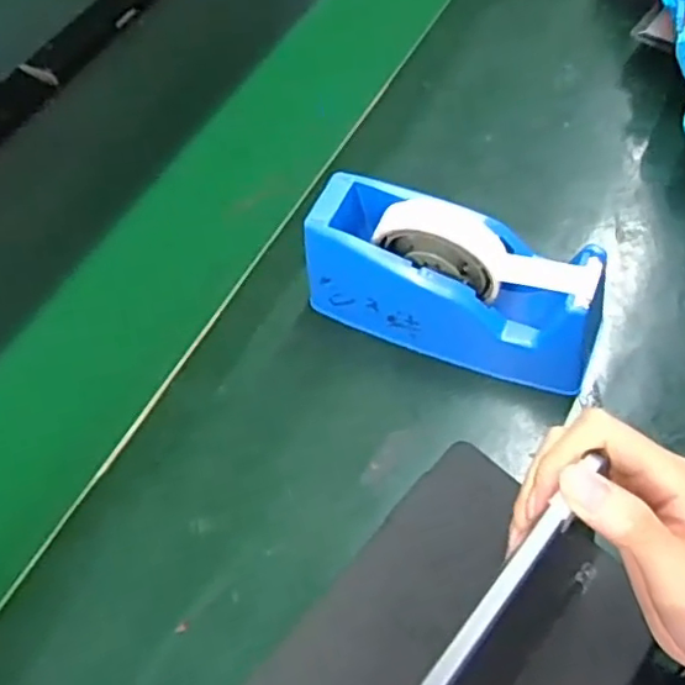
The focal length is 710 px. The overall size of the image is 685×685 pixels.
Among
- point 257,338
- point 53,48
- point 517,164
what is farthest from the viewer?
point 53,48

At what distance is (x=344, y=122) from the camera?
25.42 inches

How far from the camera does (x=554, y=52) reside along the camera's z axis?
64.1cm

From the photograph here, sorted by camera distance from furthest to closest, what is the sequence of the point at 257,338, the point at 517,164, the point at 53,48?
the point at 53,48
the point at 517,164
the point at 257,338

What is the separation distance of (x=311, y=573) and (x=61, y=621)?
5.60 inches

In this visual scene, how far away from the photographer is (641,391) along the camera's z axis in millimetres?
479

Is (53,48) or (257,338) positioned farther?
(53,48)

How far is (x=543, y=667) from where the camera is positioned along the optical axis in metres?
0.39

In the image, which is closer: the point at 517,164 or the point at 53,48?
the point at 517,164

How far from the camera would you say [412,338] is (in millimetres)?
499

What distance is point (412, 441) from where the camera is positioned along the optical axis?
1.590 ft

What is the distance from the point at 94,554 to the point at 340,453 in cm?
15.6

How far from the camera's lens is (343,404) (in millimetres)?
499

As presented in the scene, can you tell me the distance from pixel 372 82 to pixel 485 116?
0.11 m

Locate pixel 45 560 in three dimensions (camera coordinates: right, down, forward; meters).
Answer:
(-0.173, 0.129, 0.478)

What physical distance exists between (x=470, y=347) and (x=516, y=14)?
39.4 centimetres

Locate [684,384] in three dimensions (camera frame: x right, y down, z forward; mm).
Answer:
(242, 30, 473)

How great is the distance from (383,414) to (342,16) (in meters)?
0.41

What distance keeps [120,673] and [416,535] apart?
7.09 inches

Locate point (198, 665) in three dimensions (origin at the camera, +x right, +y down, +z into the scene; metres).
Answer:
(-0.076, 0.181, 0.439)

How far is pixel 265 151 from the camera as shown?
2.159 feet

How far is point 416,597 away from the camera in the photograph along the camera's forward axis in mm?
406
